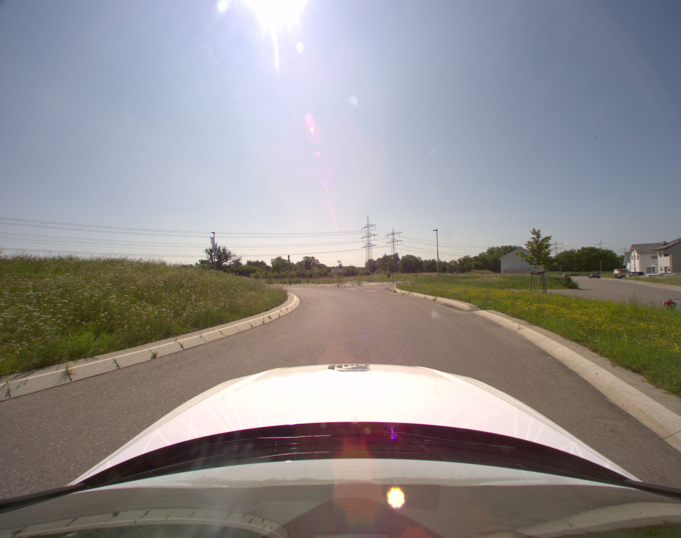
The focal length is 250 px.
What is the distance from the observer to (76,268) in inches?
369

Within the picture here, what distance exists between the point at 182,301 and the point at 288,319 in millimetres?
3041

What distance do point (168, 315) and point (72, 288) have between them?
2965 millimetres

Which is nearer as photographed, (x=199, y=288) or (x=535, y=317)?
(x=535, y=317)

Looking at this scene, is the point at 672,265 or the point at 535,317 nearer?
the point at 535,317

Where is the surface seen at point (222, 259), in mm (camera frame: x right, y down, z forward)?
(-29642, -1794, 61577)

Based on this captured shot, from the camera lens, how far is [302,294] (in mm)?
16104

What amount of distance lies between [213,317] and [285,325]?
1907 millimetres

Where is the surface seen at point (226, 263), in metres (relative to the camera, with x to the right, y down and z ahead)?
(-28.33, -0.95, 60.50)

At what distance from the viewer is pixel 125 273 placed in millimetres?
9292

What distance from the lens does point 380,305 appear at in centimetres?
1096

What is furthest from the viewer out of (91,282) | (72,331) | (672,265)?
(672,265)

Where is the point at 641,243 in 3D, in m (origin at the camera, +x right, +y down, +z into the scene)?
(72.36, -5.87, 62.14)

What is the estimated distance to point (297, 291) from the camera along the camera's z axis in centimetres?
1866

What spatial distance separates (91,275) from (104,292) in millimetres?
2813

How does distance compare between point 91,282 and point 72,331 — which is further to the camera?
point 91,282

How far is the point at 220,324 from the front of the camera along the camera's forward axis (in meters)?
6.80

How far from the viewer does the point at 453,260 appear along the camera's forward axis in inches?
1542

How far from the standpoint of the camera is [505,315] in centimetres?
736

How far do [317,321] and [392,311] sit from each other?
9.98ft

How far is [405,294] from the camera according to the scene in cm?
1544

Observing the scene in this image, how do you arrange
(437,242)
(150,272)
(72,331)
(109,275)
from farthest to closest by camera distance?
(437,242)
(150,272)
(109,275)
(72,331)

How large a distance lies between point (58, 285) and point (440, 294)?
13.8 metres
